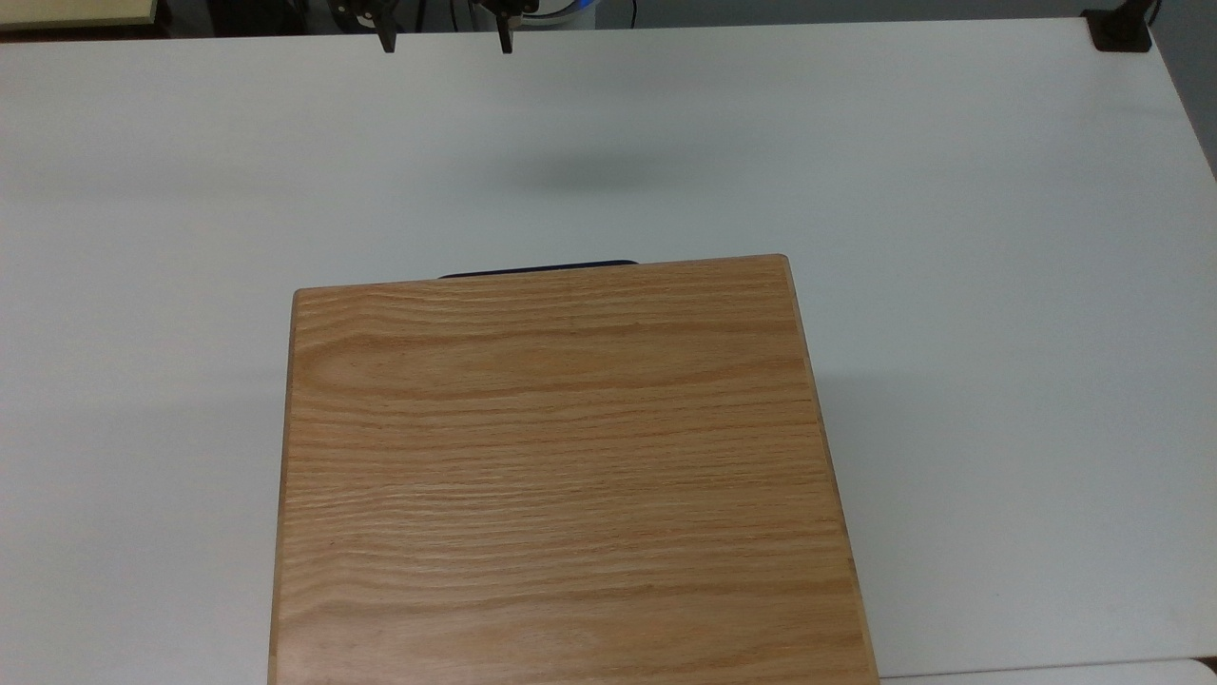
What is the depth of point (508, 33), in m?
0.648
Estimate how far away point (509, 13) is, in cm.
62.1
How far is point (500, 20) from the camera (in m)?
0.629
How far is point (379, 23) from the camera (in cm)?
63.5
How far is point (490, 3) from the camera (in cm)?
61.2
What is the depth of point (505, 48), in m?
0.657
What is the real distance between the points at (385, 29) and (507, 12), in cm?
9.9
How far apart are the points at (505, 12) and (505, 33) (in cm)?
2.3
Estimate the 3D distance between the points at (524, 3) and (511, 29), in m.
0.035
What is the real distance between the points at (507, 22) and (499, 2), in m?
0.025
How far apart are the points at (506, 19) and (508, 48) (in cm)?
2.8
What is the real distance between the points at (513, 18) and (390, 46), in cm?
10.3
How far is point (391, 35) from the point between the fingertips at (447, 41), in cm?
4.3
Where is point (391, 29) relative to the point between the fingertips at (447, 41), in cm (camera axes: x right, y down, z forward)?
-4.2, -0.6, -0.7
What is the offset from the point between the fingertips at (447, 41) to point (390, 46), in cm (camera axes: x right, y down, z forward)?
-4.3, 0.6, -0.6
